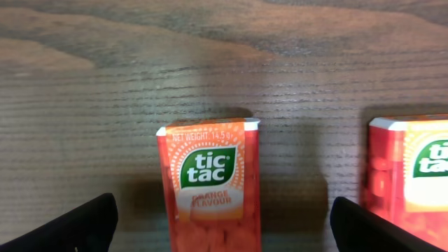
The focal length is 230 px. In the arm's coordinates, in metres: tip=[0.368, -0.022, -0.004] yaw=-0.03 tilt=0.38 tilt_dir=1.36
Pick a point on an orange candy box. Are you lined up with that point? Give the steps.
Orange candy box: at (209, 185)
Going straight down, the gripper lands at: (219, 210)
Gap right in the image ≈ -0.004 m
Gap up in the image ≈ 0.015 m
Image right, in the arm's axes = (cos(yaw), sin(yaw)) = (cos(-0.03), sin(-0.03)) = (1.000, -0.030)
Image up, in the arm's axes = (-sin(yaw), cos(yaw)) = (0.030, 1.000)
Move = gap right × image right + gap up × image up = -0.004 × (1.000, -0.030) + 0.015 × (0.030, 1.000) = (-0.004, 0.015) m
Goal = tip + move = (0.368, -0.022) + (-0.004, 0.015) = (0.364, -0.007) m
Distance to move = √((-0.004)² + 0.015²) = 0.016 m
Lined up (within 0.02 m)? 0.016 < 0.02, so yes
